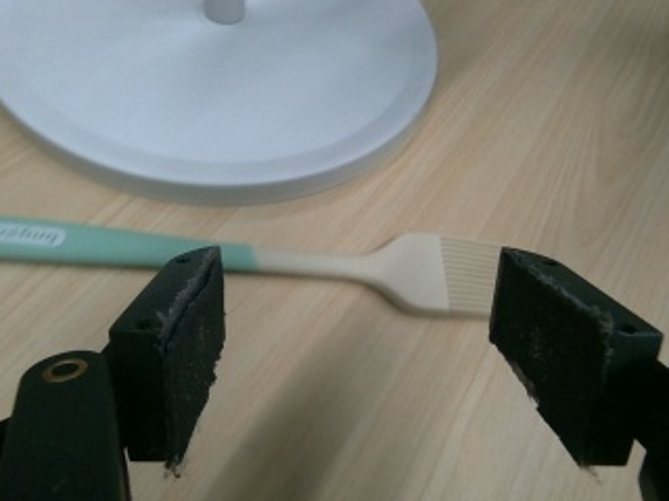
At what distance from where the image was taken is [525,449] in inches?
5.82

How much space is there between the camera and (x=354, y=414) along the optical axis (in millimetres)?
143

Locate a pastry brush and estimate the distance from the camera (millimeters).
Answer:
(157, 247), 153 millimeters

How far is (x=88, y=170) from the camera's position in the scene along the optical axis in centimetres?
16.4

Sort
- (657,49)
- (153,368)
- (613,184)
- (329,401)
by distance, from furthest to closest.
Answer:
(657,49) > (613,184) > (329,401) > (153,368)

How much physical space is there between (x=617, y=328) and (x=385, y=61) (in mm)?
183

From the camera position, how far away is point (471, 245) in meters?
0.18

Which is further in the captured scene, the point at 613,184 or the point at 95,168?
the point at 613,184

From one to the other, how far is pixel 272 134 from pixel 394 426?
11.8 cm

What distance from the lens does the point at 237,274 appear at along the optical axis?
6.27 inches

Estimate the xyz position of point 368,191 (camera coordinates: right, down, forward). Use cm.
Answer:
(1.4, -2.5, 18.9)

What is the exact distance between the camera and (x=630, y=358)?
0.07 meters

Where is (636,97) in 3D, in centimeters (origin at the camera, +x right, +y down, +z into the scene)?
(16.8, -8.6, 25.6)

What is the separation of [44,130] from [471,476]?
18.9 centimetres

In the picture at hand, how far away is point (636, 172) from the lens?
0.22 meters

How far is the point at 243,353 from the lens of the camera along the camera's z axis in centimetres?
14.6

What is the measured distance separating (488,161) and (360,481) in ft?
0.48

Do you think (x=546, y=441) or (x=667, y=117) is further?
(x=667, y=117)
